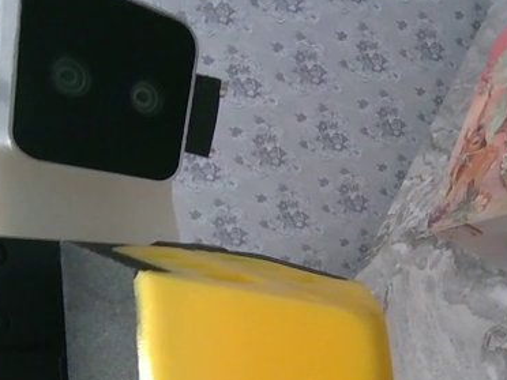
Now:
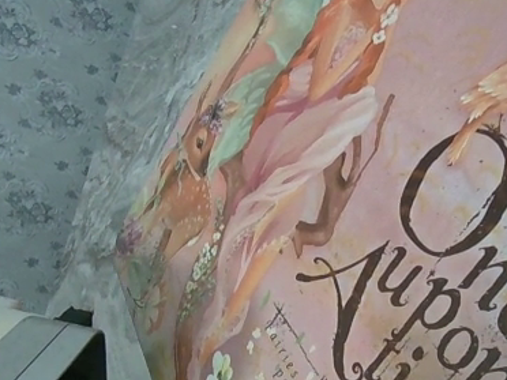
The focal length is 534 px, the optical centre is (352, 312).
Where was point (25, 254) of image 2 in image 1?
[341, 234]
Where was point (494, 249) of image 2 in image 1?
out of view
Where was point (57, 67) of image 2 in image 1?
[396, 88]
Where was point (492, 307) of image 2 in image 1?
out of view
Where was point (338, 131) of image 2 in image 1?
out of view
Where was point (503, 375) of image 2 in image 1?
out of view
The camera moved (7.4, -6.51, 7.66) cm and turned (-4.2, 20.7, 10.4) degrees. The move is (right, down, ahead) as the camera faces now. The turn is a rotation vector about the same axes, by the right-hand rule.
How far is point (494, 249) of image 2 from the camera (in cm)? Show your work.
Match in image 1: out of view, so can't triangulate
Depth: about 9.7 cm
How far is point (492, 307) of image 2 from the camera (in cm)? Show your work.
Match in image 1: out of view, so can't triangulate
Depth: about 9.5 cm
